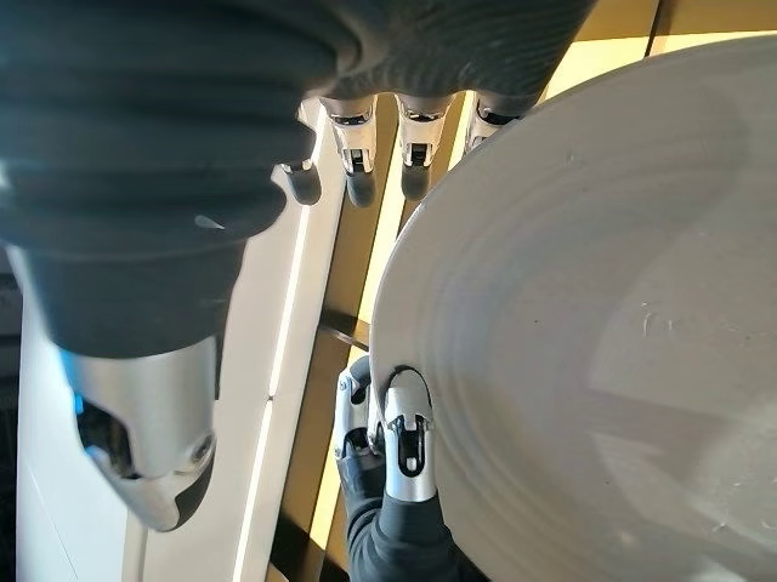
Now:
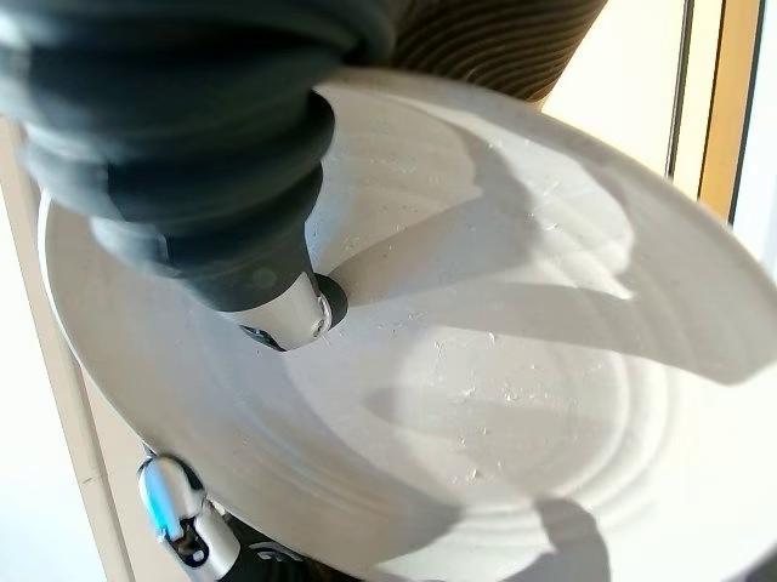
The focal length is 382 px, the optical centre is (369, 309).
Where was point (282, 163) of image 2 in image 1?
on the gripper
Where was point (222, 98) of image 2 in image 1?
on the gripper
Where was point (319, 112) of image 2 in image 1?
on the gripper
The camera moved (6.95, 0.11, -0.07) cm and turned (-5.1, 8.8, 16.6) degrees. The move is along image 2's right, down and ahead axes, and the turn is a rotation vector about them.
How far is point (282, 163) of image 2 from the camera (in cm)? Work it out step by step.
In image 1: it moves with the camera, so can't triangulate
Estimated depth ≈ 6.6 cm
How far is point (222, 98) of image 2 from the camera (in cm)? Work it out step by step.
In image 1: it moves with the camera, so can't triangulate
Estimated depth ≈ 5.2 cm
